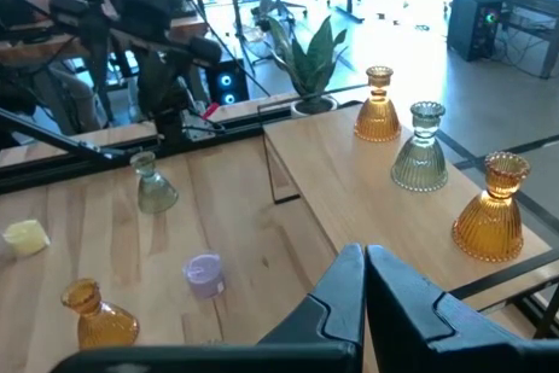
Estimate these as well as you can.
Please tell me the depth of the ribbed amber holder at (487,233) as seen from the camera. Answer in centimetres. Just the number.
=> 36.6
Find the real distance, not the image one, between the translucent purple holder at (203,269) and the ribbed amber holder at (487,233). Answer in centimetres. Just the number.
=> 35.6
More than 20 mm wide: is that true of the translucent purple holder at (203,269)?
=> yes
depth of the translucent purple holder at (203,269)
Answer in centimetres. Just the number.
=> 51.7
